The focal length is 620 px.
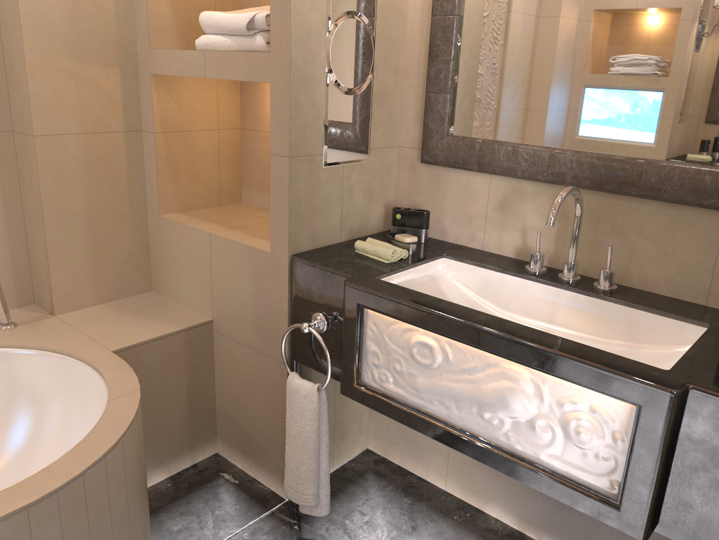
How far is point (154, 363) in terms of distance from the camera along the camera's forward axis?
201 centimetres

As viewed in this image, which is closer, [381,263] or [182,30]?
[381,263]

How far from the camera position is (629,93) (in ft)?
5.11

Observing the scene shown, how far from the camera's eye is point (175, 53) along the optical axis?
1976mm

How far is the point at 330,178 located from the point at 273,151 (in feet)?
0.65

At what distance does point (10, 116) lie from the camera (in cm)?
200

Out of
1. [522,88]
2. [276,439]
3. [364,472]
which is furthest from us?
[364,472]

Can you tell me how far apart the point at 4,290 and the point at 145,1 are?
107 cm

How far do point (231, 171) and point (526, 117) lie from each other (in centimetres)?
119

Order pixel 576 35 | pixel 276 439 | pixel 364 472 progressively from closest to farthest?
pixel 576 35 < pixel 276 439 < pixel 364 472

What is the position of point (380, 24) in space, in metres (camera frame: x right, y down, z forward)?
(0.06, -0.74, 1.88)

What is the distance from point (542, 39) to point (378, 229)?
30.6 inches

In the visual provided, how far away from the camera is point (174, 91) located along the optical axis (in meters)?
2.17

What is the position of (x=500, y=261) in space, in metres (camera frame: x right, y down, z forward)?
(0.42, -0.03, 1.85)

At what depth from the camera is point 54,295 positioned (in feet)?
6.88

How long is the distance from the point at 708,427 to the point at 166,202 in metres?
1.82

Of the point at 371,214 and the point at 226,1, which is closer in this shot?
the point at 371,214

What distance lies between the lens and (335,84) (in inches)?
70.7

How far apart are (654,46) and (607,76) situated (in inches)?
5.0

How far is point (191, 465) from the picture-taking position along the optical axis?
223 cm

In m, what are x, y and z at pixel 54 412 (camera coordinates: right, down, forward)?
(-0.92, 0.43, 1.87)

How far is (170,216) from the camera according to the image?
7.33ft

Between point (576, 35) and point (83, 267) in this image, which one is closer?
point (576, 35)
